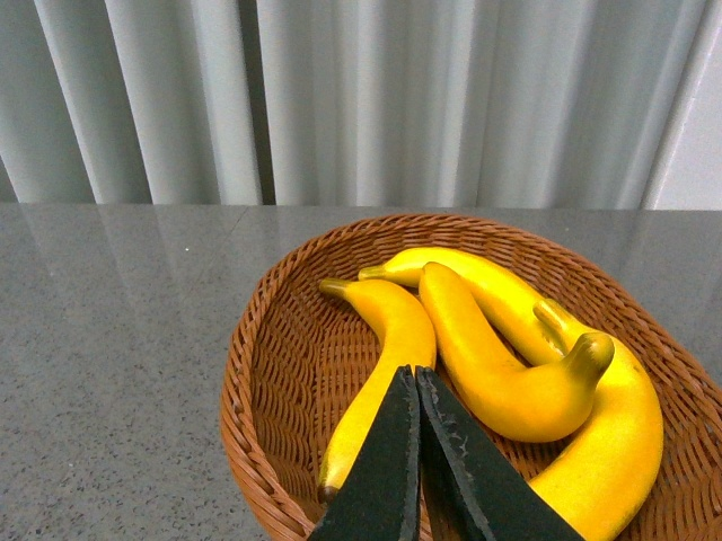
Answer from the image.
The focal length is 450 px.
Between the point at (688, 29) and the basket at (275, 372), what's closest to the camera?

the basket at (275, 372)

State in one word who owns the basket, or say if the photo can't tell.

Unknown

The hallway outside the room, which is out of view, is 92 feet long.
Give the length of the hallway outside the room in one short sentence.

The hallway is 92 feet long.

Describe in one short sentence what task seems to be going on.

A gripper seems to be reaching into a basket to pick up a banana.

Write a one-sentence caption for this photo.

Yellow bananas lie in a brown woven basket on a speckled grey surface.

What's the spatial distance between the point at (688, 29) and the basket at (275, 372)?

about 63 centimeters

